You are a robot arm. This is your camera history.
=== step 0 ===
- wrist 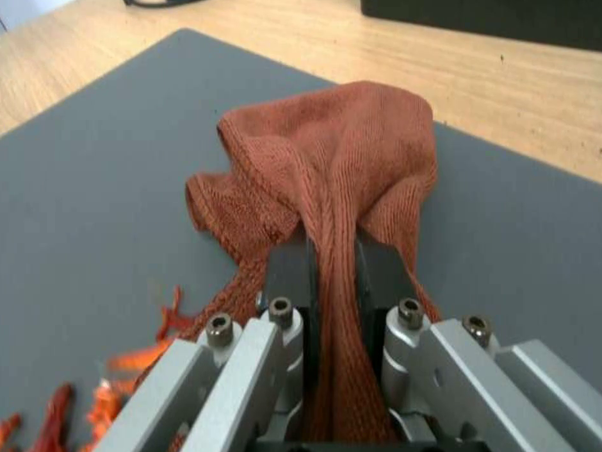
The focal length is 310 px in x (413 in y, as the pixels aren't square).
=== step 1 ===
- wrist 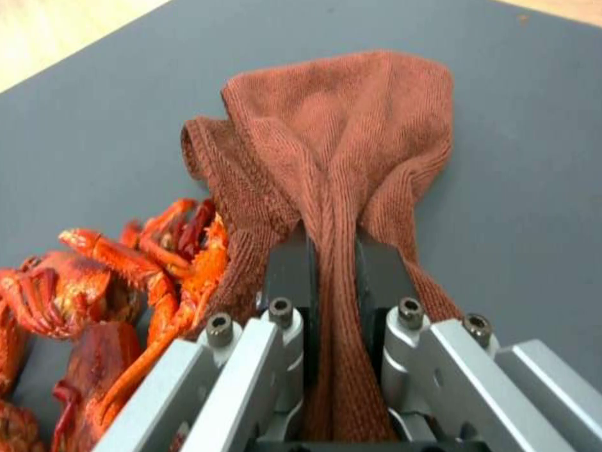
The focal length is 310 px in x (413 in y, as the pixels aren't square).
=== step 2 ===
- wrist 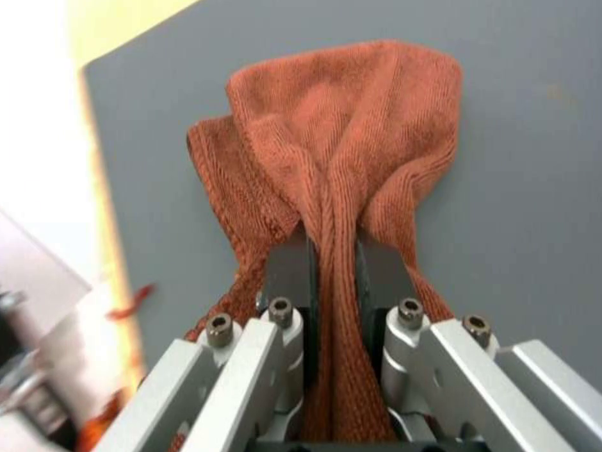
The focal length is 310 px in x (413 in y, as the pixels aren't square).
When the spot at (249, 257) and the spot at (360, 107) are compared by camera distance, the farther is the spot at (360, 107).
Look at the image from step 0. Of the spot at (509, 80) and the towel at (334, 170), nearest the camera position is the towel at (334, 170).
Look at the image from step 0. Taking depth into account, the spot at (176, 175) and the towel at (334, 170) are 13 centimeters apart.
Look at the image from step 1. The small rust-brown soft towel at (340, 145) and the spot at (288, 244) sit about 6 centimeters from each other.
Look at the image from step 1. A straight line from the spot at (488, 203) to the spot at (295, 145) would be 11 centimeters long.
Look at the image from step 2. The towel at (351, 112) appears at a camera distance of 16 centimeters.
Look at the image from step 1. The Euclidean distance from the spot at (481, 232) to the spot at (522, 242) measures 2 centimeters.
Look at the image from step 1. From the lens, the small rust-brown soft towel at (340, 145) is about 15 centimeters away.
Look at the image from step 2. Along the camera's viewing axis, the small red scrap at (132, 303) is 15 centimeters out.
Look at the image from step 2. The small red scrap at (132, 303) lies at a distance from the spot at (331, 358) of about 10 centimeters.
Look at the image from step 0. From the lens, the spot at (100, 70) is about 36 centimeters away.
